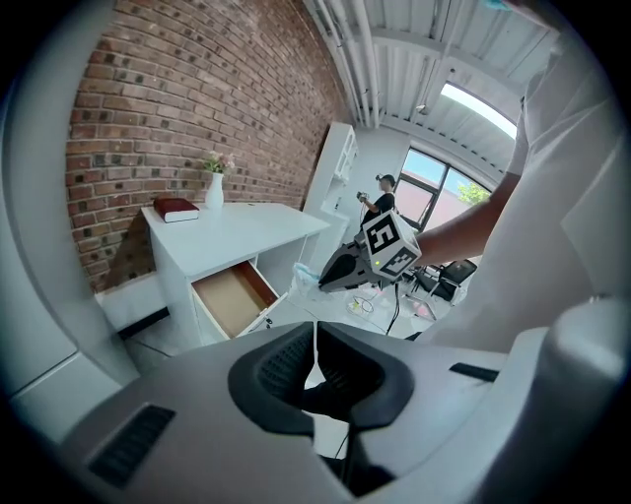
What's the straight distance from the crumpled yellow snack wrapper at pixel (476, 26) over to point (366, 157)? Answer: Crumpled yellow snack wrapper not visible
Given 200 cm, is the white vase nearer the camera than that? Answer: Yes
